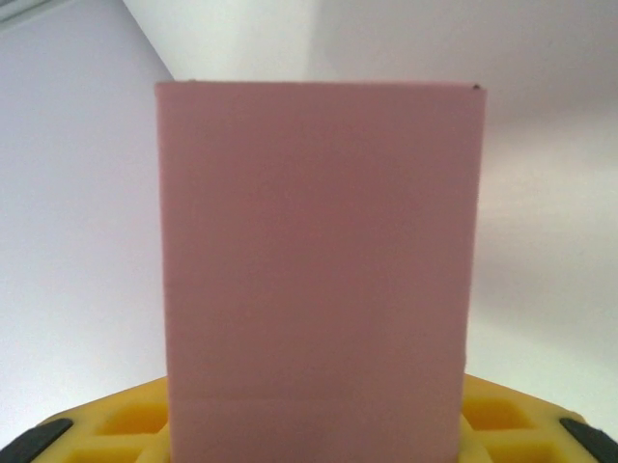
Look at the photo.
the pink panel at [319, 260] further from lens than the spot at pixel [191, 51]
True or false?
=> False.
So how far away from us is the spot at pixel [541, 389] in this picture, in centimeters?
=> 19.7
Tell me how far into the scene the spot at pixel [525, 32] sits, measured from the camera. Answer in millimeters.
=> 92
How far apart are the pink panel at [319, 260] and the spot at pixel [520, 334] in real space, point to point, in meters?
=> 0.171
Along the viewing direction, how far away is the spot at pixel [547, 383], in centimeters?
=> 18.5
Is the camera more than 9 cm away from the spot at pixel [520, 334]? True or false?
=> True.
